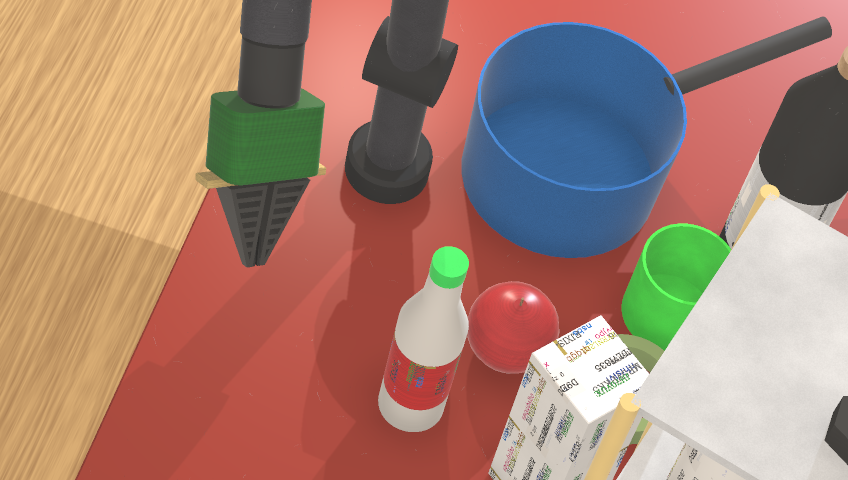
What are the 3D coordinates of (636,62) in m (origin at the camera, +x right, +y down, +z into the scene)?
(0.206, -0.172, 1.964)

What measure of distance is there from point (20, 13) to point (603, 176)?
1505mm

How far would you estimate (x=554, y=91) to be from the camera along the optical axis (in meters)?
2.033

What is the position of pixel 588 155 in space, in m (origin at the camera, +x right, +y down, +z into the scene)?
(0.163, -0.084, 2.007)

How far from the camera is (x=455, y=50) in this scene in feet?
5.982

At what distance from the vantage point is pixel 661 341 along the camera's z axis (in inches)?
73.96

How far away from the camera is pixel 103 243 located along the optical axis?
3.002 metres

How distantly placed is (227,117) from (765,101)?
831 mm

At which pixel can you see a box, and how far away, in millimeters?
(568, 406), 1610 millimeters

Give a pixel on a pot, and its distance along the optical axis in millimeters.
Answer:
[586, 131], 2023 millimeters

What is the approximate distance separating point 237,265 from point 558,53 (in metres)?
0.383

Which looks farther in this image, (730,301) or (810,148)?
(810,148)

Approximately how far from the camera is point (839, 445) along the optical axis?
1028 mm

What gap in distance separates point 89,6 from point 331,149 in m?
1.386

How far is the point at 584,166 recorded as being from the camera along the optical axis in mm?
1998

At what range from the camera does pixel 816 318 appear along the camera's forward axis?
1080 millimetres

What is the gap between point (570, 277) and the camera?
1926 millimetres

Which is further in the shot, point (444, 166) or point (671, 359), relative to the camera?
point (444, 166)
